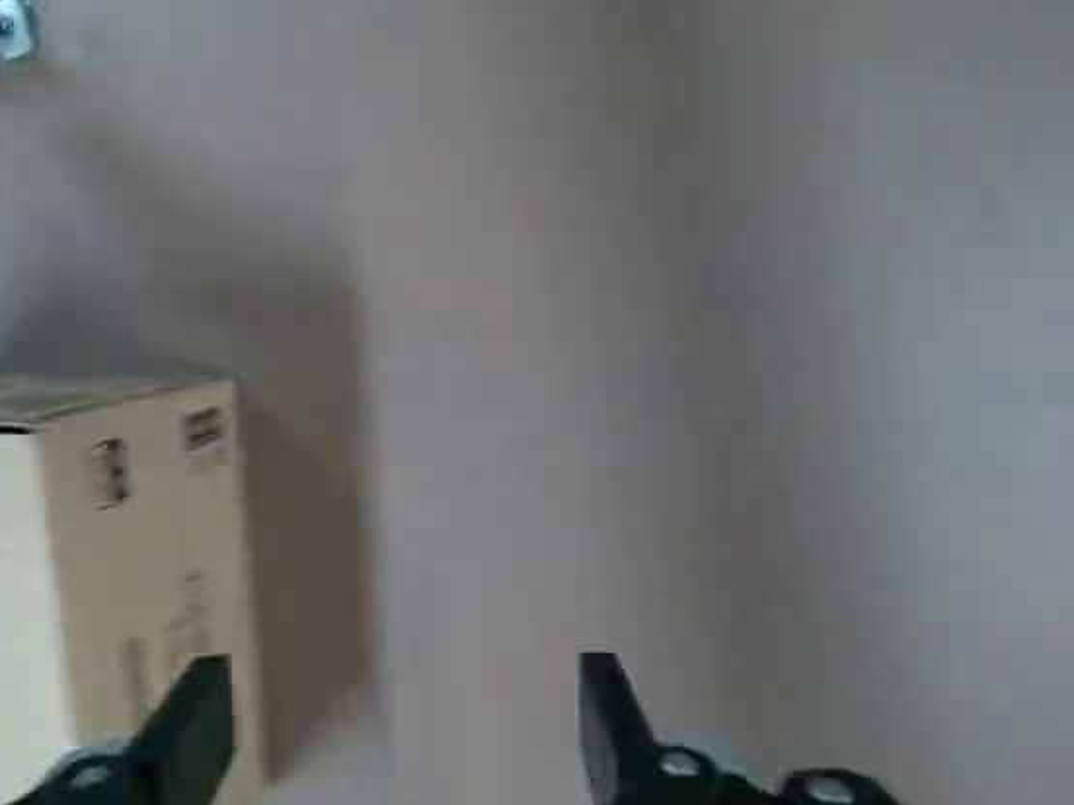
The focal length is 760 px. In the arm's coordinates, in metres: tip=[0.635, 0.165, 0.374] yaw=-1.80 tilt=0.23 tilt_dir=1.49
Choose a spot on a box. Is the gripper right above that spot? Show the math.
Box: at (36, 538)
Going straight down, the gripper lands at: (563, 407)
Gap right in the image: about -0.248 m
Gap up in the image: about -0.043 m
Image right, in the arm's axes = (cos(yaw), sin(yaw)) = (cos(-1.80), sin(-1.80)) = (-0.227, -0.974)
Image up, in the arm's axes = (-sin(yaw), cos(yaw)) = (0.974, -0.227)
Move = gap right * image right + gap up * image up = -0.248 * (-0.227, -0.974) + (-0.043) * (0.974, -0.227) = (0.014, 0.251) m
New position = tip + move = (0.635, 0.165) + (0.014, 0.251) = (0.649, 0.416) m
Distance to move = sqrt(0.014^2 + 0.251^2) = 0.251 m
Lined up (within 0.02 m)? 0.251 >= 0.02, so no
